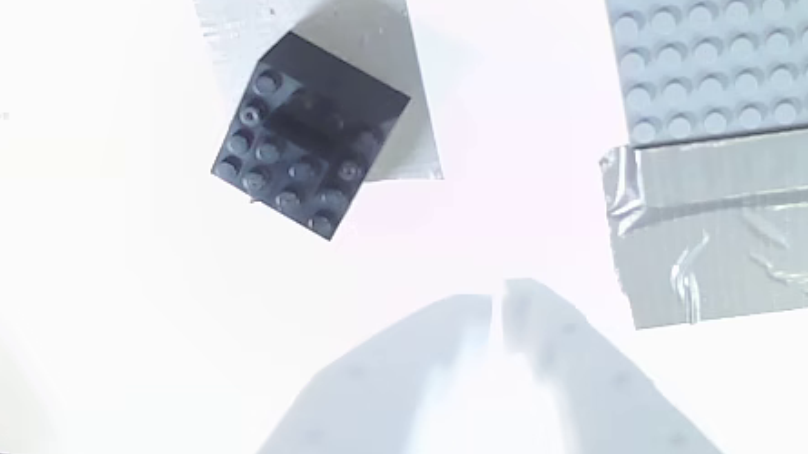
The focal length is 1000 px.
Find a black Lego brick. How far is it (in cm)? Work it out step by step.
Pixel: (315, 120)
Edge pixels: (266, 203), (344, 62)
Size in the image = √((344 − 266)² + (203 − 62)²) = 161 px
Real size ≈ 3.6 cm
Depth = focal length × real size ÷ size in the image = 1000 × 3.6 ÷ 161 = 22.4 cm
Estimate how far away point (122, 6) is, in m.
0.238
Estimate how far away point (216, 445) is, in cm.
29.1
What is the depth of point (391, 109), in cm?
22.0
